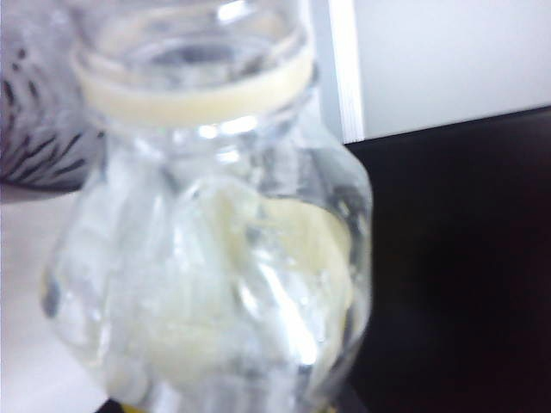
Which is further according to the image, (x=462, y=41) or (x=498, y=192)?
(x=462, y=41)

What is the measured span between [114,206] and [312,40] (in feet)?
0.78

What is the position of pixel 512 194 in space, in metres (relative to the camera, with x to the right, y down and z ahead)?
(0.124, -0.006, 0.211)

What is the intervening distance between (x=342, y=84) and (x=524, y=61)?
0.450 ft

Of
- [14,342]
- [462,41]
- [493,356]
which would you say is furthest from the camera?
[462,41]

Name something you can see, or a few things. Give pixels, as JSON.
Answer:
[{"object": "bottle", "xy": [207, 259]}, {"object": "cup", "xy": [34, 129]}]

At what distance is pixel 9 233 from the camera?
0.16m

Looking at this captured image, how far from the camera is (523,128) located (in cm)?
20.9

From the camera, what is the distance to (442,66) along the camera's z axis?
31.8cm

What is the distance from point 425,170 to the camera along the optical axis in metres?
0.23

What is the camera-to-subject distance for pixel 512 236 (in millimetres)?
211

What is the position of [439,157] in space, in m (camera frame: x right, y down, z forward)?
(0.093, -0.028, 0.229)

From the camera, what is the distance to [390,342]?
0.24 meters

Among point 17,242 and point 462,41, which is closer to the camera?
point 17,242

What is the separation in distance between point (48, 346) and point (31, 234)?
5.0cm

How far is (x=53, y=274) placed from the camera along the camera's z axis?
0.17 meters

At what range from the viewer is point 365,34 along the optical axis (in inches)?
13.57

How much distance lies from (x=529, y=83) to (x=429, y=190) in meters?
0.14
